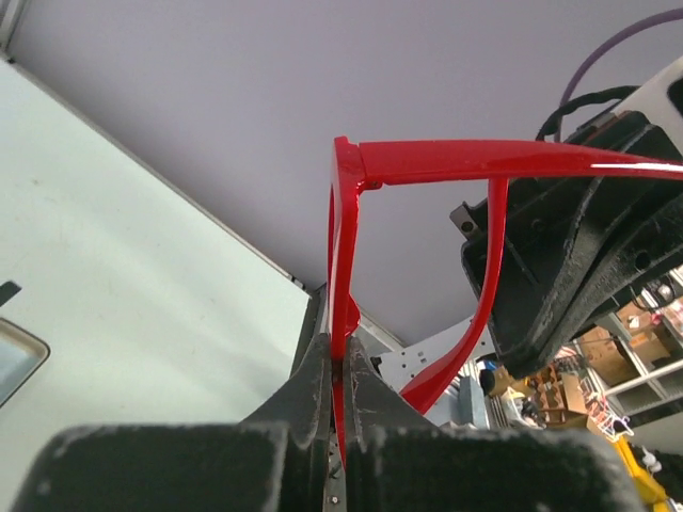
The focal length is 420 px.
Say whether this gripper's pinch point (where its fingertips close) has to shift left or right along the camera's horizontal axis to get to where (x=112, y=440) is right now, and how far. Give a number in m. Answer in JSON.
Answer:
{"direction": "left", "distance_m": 0.016}

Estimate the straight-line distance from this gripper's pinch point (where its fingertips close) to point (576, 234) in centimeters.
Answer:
10.3

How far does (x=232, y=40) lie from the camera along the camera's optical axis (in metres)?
0.64

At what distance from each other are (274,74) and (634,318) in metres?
3.49

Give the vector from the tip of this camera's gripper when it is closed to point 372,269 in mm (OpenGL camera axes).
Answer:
(61, -4, -737)

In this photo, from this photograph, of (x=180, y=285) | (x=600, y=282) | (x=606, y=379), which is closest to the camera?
(x=600, y=282)

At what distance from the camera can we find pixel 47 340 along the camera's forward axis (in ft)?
1.45

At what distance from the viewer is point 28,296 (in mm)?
450

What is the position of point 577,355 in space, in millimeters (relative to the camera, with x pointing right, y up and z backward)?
(1739, -721, -3088)

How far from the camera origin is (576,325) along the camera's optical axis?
0.16m

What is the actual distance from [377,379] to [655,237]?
0.541ft

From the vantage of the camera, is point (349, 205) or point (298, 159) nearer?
point (349, 205)

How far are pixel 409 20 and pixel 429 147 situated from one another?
1.941 feet

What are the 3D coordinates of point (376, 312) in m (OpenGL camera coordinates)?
(0.072, -0.121, -0.960)

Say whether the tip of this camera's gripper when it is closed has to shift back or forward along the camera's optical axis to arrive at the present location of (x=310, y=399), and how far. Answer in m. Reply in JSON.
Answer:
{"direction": "back", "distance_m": 0.079}

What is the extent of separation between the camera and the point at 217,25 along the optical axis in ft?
2.05

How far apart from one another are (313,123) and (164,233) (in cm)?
30.1

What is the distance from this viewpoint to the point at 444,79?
64.6 centimetres

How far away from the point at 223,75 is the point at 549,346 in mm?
666

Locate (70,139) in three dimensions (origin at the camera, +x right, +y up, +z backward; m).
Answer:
(-0.397, 0.174, -0.598)

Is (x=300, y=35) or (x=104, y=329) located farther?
(x=300, y=35)

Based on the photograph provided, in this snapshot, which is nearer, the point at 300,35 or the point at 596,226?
the point at 596,226

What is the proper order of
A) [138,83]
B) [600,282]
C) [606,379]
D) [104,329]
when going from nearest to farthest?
[600,282]
[104,329]
[138,83]
[606,379]

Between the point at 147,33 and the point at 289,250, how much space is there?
0.45 m

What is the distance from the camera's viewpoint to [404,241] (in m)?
0.83

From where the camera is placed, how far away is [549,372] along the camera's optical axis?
2866 mm

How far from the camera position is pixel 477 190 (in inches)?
29.76
